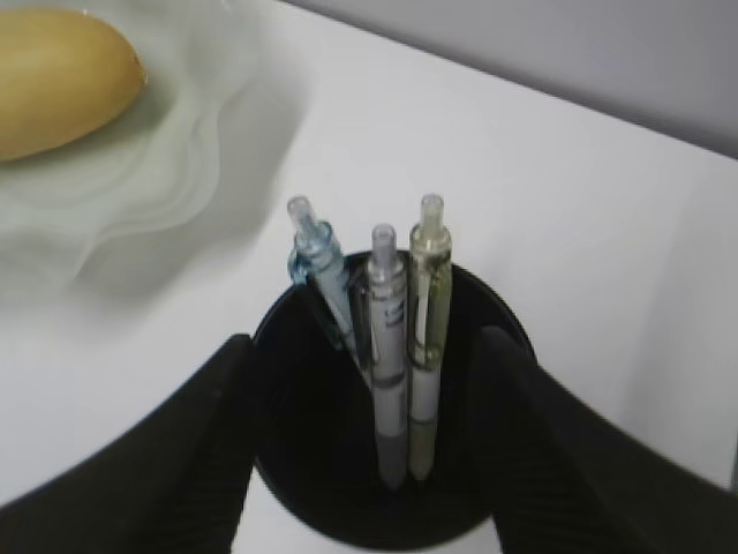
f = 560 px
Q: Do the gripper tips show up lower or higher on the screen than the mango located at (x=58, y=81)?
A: In the picture, the gripper tips appear lower than the mango located at (x=58, y=81).
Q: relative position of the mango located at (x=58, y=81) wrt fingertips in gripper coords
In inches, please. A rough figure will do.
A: Should be 5 inches to the left, 2 inches up and 6 inches forward.
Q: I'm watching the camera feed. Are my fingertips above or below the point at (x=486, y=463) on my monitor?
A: In the image, the fingertips are above the point at (x=486, y=463).
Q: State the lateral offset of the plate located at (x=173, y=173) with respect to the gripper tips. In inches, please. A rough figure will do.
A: 4 inches to the left, approximately.
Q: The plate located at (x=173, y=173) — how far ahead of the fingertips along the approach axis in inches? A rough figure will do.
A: Around 7 inches to go.
